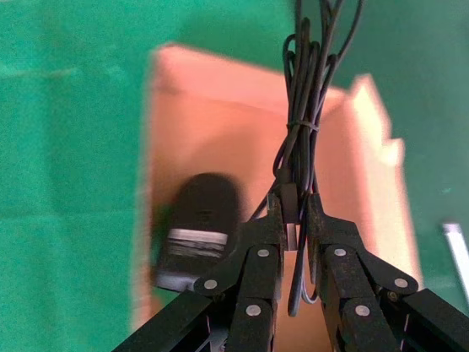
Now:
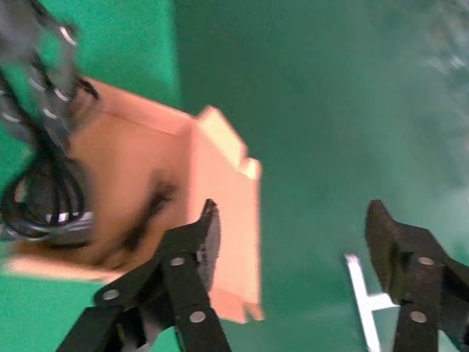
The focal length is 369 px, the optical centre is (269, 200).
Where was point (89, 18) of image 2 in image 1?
out of view
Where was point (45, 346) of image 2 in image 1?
out of view
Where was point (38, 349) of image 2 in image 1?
out of view
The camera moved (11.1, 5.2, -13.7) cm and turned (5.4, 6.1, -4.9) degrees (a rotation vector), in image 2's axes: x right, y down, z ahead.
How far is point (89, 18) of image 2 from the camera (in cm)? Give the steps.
In image 1: out of view, so can't triangulate
Depth by eye: about 51.6 cm
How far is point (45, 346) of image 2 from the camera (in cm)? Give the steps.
In image 1: out of view, so can't triangulate
Depth by eye: about 35.5 cm
